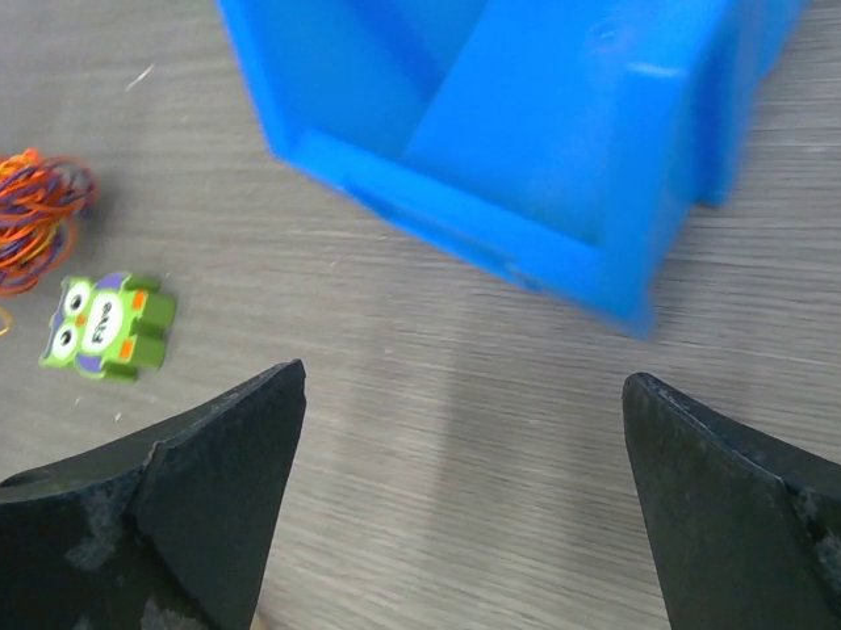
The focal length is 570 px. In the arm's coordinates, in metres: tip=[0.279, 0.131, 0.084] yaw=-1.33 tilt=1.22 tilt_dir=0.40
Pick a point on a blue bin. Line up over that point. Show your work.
Blue bin: pixel (528, 124)
Going straight down, the gripper lands at: (536, 415)
Error right in the image ~ 0.003 m
Error up in the image ~ 0.121 m
Image right, in the arm's axes = (cos(yaw), sin(yaw)) = (cos(-1.33), sin(-1.33)) = (0.238, -0.971)
Image up, in the arm's axes = (-sin(yaw), cos(yaw)) = (0.971, 0.238)
Move = error right * image right + error up * image up = 0.003 * (0.238, -0.971) + 0.121 * (0.971, 0.238) = (0.118, 0.026) m
New position = tip + move = (0.279, 0.131) + (0.118, 0.026) = (0.397, 0.157) m
Distance to move = sqrt(0.118**2 + 0.026**2) = 0.121 m
Lined up before the move (within 0.02 m)? 0.121 >= 0.02, so no
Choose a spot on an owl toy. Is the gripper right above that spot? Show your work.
Owl toy: pixel (114, 315)
Going straight down, the gripper lands at: (536, 415)
Error right in the image ~ -0.210 m
Error up in the image ~ 0.056 m
Image right, in the arm's axes = (cos(yaw), sin(yaw)) = (cos(-1.33), sin(-1.33)) = (0.238, -0.971)
Image up, in the arm's axes = (-sin(yaw), cos(yaw)) = (0.971, 0.238)
Move = error right * image right + error up * image up = -0.210 * (0.238, -0.971) + 0.056 * (0.971, 0.238) = (0.004, 0.217) m
New position = tip + move = (0.279, 0.131) + (0.004, 0.217) = (0.283, 0.348) m
Distance to move = sqrt(0.004**2 + 0.217**2) = 0.217 m
Lined up (within 0.02 m)? 0.217 >= 0.02, so no
